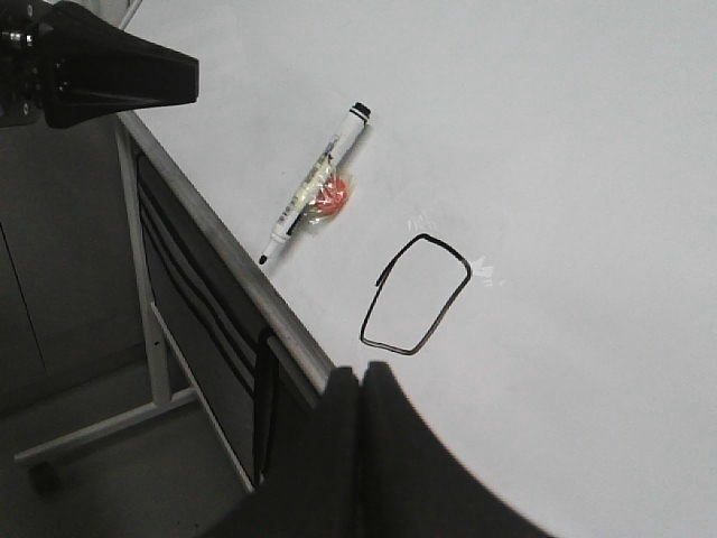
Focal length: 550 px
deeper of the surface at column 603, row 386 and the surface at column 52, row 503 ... the surface at column 52, row 503
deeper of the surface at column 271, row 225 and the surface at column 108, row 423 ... the surface at column 108, row 423
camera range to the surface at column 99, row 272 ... 111.7 centimetres
